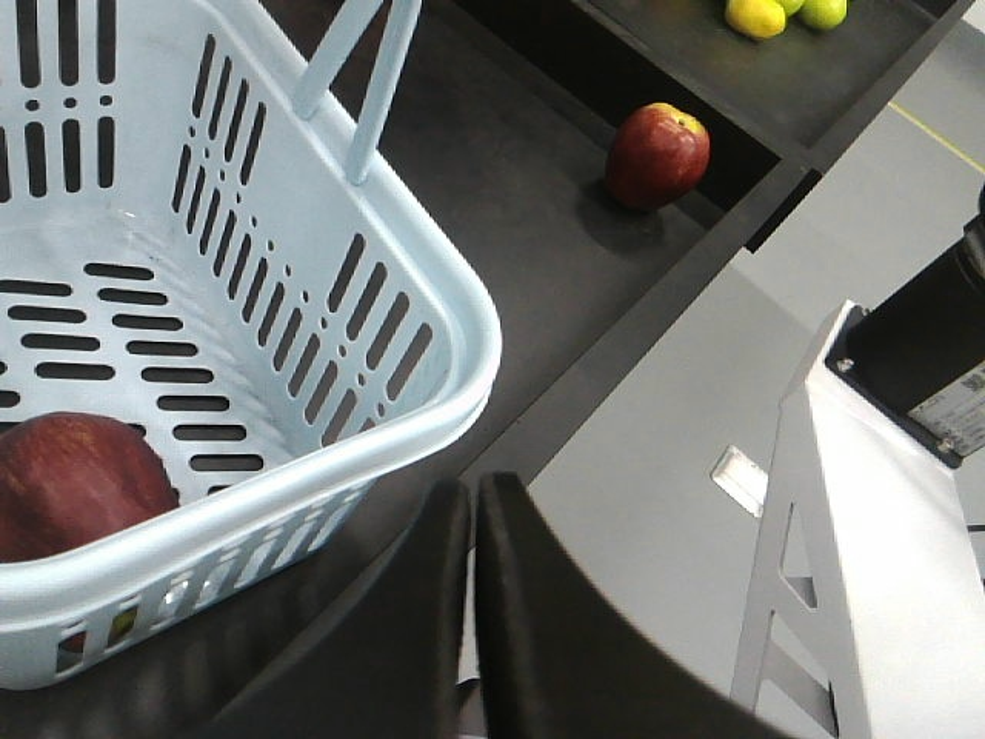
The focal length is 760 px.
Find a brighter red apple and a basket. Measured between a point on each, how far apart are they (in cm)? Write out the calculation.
Brighter red apple: pixel (662, 145), depth: about 59.5 cm
Basket: pixel (227, 280), depth: about 39.3 cm
Offset in the image plane: about 29.6 cm
Depth offset = 59.5 - 39.3 = 20.2 cm
Straight-line distance = sqrt(offset in the image plane^2 + depth offset^2) = sqrt(29.6^2 + 20.2^2) = 35.8 cm
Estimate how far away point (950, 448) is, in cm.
44.8
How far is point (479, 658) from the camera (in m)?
0.093
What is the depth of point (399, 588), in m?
0.084
